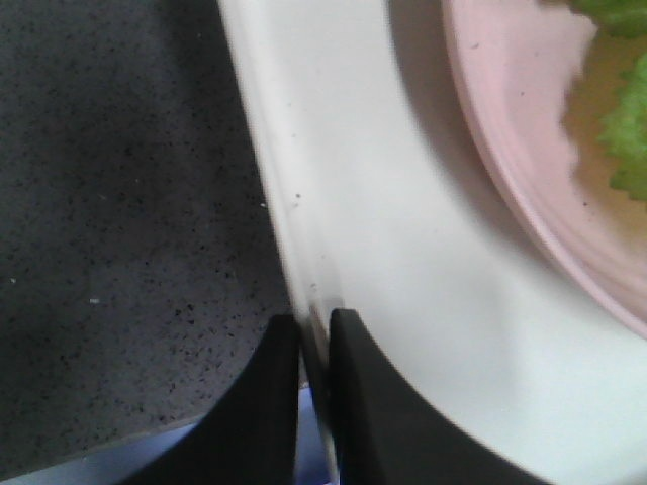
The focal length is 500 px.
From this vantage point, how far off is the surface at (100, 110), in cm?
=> 22.7 cm
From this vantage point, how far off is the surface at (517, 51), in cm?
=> 13.5 cm
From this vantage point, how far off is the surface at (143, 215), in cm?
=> 22.2 cm
